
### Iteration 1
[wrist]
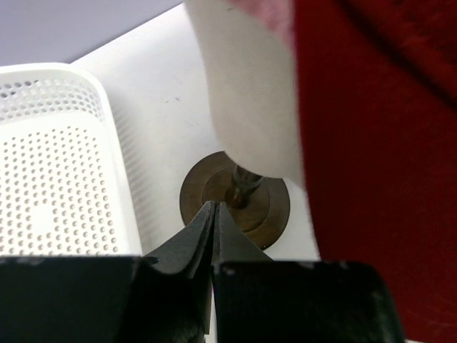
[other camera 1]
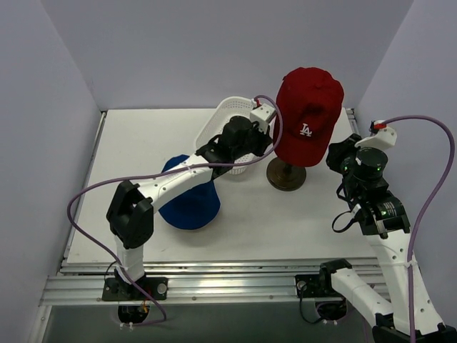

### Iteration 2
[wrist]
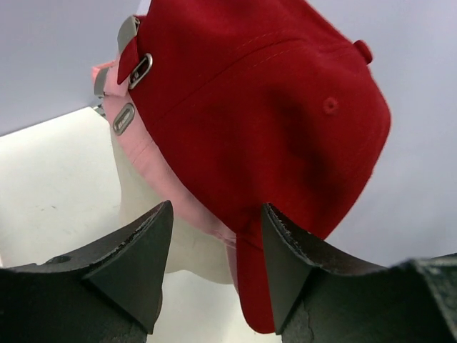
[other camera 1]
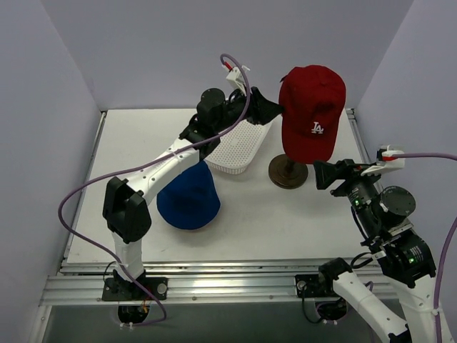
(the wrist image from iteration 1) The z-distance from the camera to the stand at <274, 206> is 386 mm.
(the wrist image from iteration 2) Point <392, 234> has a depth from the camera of 632 mm.
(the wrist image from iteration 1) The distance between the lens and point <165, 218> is 383 mm.
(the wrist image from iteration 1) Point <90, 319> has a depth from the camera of 29 mm.
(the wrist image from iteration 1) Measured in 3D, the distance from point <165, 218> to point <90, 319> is 364 mm.
